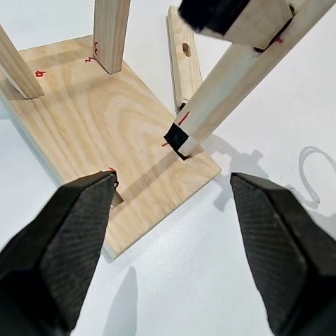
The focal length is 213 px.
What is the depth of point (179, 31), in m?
0.33
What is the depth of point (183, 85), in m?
0.28
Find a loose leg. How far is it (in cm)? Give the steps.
Pixel: (182, 60)
Edge pixels: (170, 59), (198, 56)
Size in pixels = sqrt((198 - 170)^2 + (59 - 56)^2) = 28 px
Physical size: about 4.1 cm
Distance = focal length * physical size / size in pixels = 213 * 4.1 / 28 = 31.2 cm
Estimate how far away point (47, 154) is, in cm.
19.0
